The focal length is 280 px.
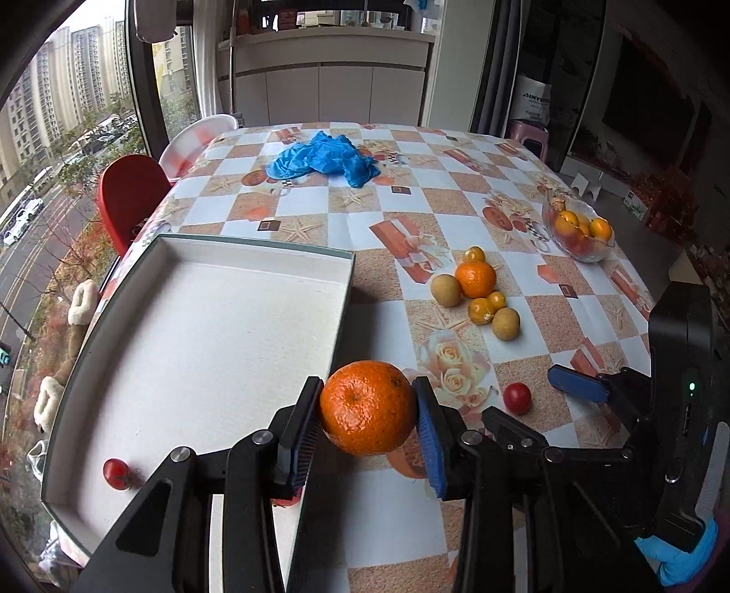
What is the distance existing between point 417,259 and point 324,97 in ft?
4.861

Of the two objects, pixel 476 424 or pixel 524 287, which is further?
pixel 524 287

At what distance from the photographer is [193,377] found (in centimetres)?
17.7

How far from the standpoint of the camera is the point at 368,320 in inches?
8.86

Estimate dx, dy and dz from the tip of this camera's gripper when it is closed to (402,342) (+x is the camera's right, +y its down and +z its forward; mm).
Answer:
(26, -11, 84)

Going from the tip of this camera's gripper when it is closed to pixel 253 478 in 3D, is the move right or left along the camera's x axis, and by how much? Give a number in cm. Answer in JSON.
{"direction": "left", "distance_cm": 2.9}

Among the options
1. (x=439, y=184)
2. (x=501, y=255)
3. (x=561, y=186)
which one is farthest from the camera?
(x=561, y=186)

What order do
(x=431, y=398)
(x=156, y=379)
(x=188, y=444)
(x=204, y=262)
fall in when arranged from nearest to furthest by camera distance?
1. (x=431, y=398)
2. (x=188, y=444)
3. (x=156, y=379)
4. (x=204, y=262)

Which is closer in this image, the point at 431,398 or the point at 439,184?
the point at 431,398

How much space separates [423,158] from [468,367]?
37.7cm

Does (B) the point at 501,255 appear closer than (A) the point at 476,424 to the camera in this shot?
No

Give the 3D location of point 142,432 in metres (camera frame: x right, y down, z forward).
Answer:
(-0.167, 0.089, 0.143)

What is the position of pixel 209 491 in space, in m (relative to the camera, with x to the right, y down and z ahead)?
(-0.048, 0.054, 0.062)

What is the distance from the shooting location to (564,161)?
168.3 centimetres

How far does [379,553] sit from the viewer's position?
0.124m

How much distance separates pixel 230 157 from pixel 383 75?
126.2cm

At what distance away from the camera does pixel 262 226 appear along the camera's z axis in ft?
0.950

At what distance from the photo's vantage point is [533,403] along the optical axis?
18.8 cm

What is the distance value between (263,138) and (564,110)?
7.526 feet

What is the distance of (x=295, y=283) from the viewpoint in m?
0.239

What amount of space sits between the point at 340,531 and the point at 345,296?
0.156 meters

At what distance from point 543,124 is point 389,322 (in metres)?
1.905

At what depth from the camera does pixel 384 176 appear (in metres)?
0.370

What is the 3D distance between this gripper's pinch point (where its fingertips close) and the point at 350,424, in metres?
0.039

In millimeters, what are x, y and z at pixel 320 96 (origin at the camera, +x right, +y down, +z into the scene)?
(-258, -1178, 1188)

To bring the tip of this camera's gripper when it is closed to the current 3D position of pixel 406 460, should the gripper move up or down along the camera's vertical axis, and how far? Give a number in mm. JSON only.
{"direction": "down", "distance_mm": 61}

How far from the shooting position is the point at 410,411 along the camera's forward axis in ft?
0.324
